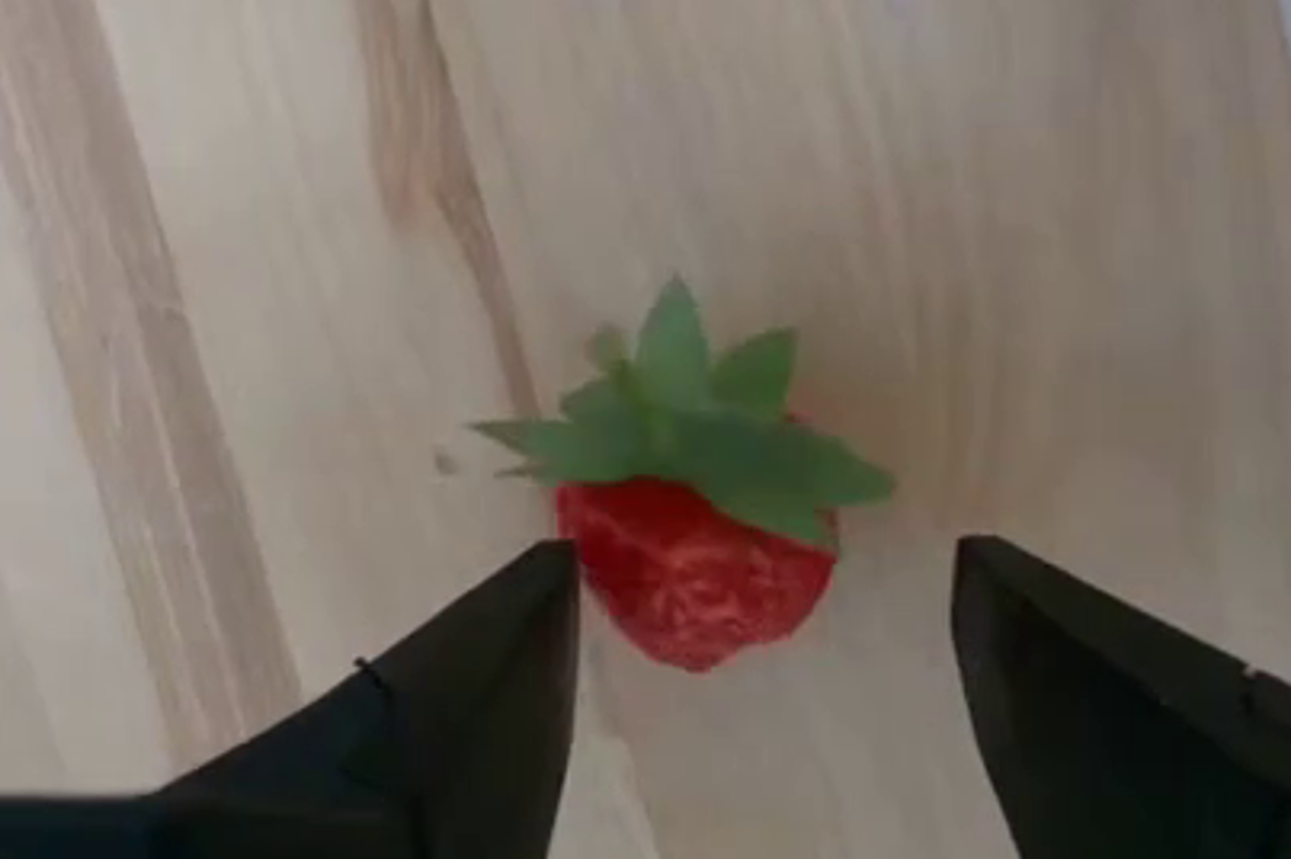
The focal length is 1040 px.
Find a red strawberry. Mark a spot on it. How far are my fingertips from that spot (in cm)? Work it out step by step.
Where the fingertips would meet: at (765, 579), depth: about 10.9 cm
Red strawberry: at (699, 556), depth: about 10.8 cm
Forward = object depth - fingertip depth = 10.8 - 10.9 = -0.1 cm
Right of the fingertips: about -0.7 cm
Down from the fingertips: about -0.3 cm
Total distance = sqrt(forward^2 + right^2 + down^2) = sqrt((-0.1)^2 + (-0.7)^2 + (-0.3)^2) = 0.8 cm
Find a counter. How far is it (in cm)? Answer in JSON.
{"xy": [88, 241], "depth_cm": 14.6}
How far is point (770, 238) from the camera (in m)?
0.124
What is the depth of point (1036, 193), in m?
0.117
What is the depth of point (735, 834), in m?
0.138
